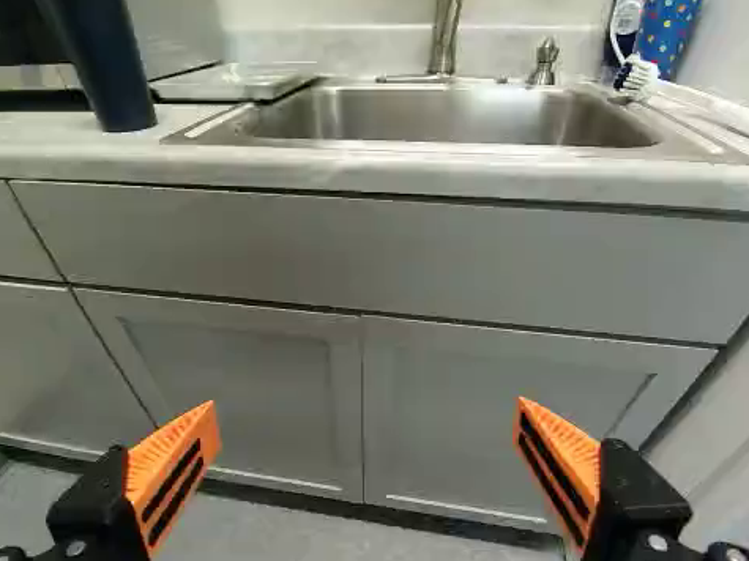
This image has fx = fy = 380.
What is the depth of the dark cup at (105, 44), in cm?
42.5
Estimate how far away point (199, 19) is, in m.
0.74
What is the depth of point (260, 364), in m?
0.62
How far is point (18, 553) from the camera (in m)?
0.11
